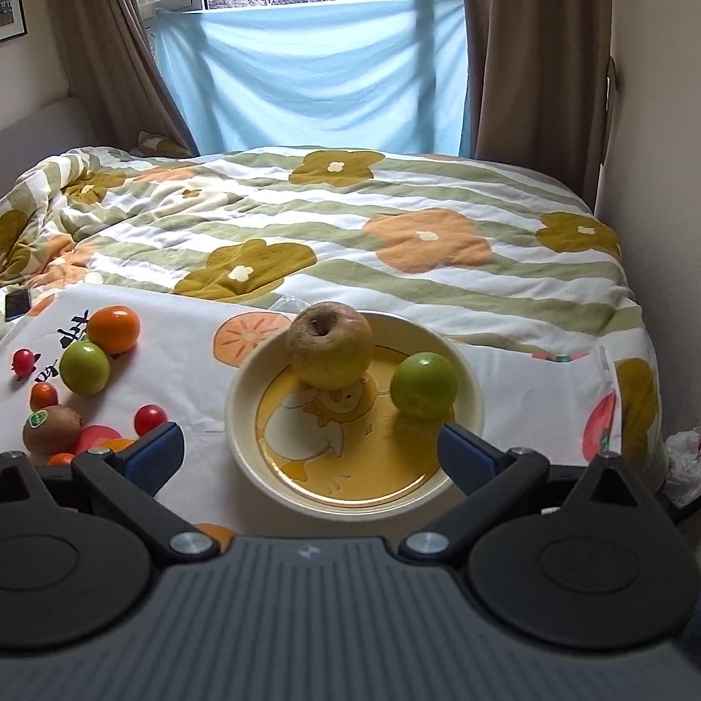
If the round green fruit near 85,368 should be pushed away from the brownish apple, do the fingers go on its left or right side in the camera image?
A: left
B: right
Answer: B: right
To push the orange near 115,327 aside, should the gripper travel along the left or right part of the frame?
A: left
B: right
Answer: A: left
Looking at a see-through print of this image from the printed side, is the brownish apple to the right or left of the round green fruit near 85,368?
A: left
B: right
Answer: B: right
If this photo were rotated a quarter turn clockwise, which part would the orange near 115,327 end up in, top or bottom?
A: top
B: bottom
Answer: A: top
